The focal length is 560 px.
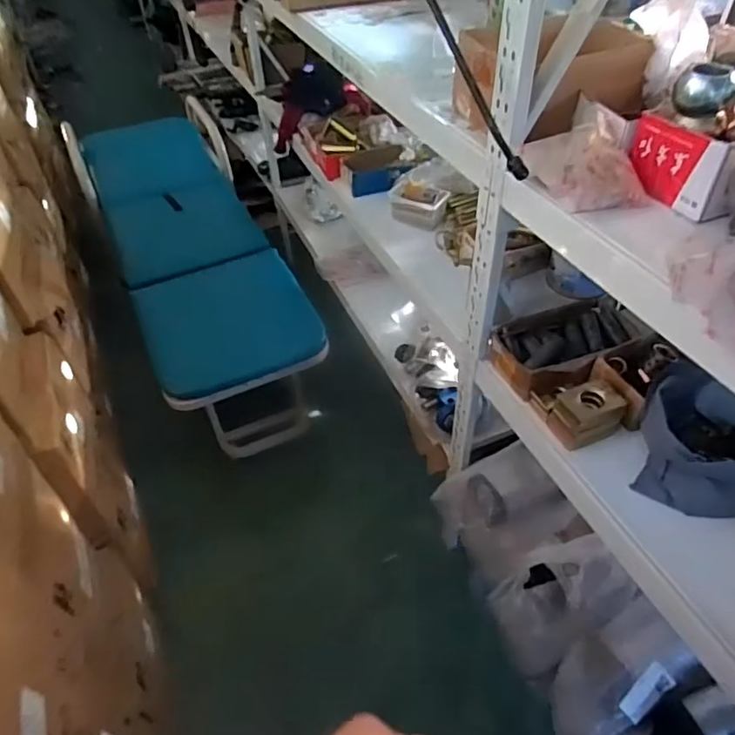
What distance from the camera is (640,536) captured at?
0.762 metres

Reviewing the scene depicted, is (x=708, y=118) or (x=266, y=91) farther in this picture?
(x=266, y=91)

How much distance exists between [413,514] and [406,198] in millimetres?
1038

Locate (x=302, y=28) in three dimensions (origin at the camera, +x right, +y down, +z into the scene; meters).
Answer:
(-0.142, -0.742, 1.220)

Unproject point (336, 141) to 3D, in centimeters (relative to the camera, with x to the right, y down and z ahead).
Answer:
(-7.8, -57.2, 141.2)

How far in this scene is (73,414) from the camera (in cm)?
119.0

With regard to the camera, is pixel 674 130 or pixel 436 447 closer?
pixel 674 130

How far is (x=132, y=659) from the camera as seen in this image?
1050 millimetres

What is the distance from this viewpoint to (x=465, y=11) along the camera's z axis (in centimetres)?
138.5

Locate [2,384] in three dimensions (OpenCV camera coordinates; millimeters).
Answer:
(-599, 28, 914)

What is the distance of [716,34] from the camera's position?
71.2 cm

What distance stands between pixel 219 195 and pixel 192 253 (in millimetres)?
325

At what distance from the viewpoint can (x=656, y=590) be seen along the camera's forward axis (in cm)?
72.6

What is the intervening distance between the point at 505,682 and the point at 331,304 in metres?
1.150

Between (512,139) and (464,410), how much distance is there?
1.787 ft

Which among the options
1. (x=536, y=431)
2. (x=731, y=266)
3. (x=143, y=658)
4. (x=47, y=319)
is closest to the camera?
(x=731, y=266)

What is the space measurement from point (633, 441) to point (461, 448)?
1.268 ft

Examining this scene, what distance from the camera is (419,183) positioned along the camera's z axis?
4.159ft

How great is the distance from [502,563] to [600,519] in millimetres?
379

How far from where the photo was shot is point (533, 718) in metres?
1.165

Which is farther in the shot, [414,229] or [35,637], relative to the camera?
[414,229]

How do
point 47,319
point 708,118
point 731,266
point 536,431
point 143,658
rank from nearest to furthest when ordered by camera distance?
point 731,266, point 708,118, point 536,431, point 143,658, point 47,319

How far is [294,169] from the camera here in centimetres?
201.5
